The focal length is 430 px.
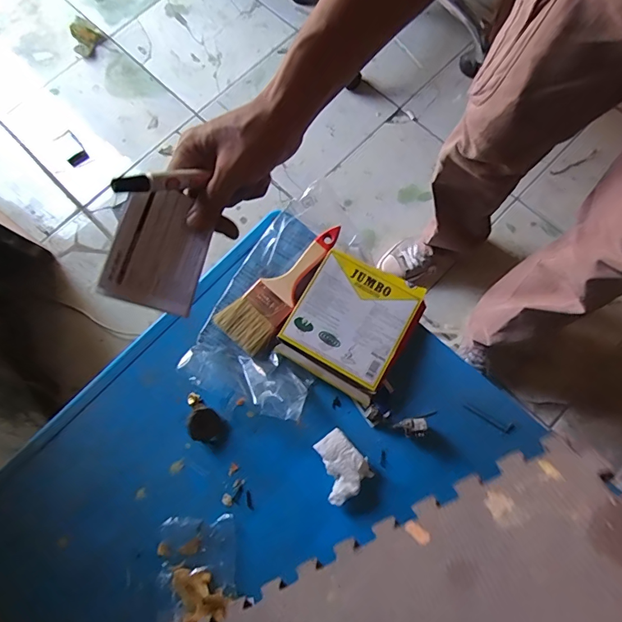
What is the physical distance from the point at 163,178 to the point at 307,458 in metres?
0.357

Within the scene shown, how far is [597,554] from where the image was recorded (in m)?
0.204

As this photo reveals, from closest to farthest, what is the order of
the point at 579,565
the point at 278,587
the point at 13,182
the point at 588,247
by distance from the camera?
the point at 579,565 < the point at 278,587 < the point at 588,247 < the point at 13,182

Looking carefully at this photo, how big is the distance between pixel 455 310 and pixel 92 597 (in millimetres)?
868

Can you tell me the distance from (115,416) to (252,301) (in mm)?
225

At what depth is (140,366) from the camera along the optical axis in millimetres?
557

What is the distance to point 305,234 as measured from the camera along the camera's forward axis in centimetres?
59.4

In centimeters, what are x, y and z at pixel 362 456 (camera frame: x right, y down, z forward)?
(6.2, 17.4, 51.4)

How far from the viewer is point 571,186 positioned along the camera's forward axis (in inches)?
44.44

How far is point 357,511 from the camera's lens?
0.499 m

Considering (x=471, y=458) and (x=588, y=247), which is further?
(x=588, y=247)

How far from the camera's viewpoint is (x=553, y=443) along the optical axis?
26.0 centimetres

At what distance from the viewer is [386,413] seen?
1.751ft

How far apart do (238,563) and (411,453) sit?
0.237 m

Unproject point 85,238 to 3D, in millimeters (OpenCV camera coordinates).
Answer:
(-577, -184, 1098)

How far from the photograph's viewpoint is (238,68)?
4.006ft

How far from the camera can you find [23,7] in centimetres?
132.7

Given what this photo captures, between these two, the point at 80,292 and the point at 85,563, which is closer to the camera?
the point at 85,563

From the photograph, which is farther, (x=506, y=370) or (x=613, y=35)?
(x=506, y=370)

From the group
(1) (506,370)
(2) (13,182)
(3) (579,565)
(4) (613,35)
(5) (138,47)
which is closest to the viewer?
(3) (579,565)

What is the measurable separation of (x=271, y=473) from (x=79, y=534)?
0.231 m

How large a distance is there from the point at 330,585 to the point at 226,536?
0.273m

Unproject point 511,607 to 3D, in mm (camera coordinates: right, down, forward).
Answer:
(96, 143, 207)
